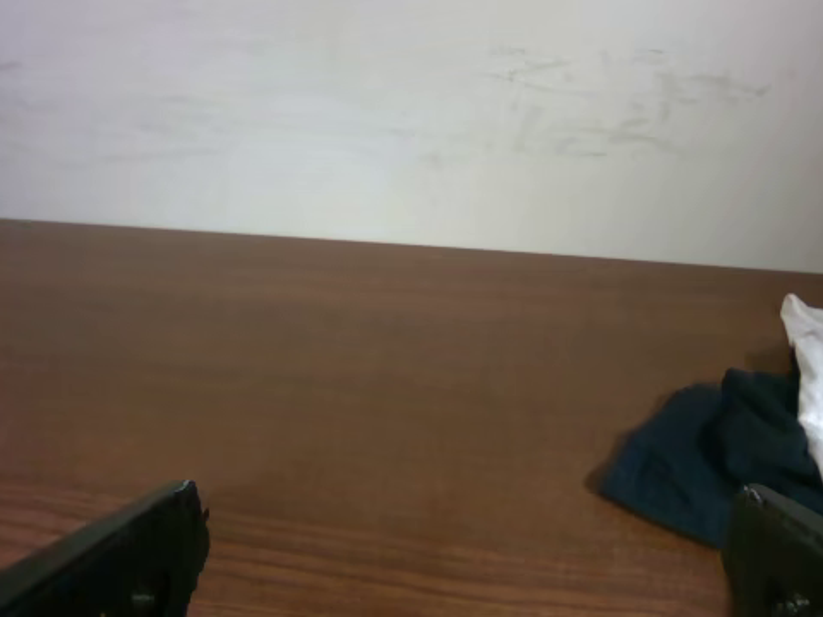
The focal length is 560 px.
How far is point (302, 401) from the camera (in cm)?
38.4
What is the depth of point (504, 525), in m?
0.30
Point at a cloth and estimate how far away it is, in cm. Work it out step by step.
Pixel: (719, 443)
Edges: (618, 502), (805, 439)
Size in the image = √((805 - 618)² + (502 - 439)²) = 197 px
True size ≈ 11.3 cm
Distance from the camera = focal length · true size / size in the image = 560 · 11.3 / 197 = 32.1 cm
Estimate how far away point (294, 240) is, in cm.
63.1
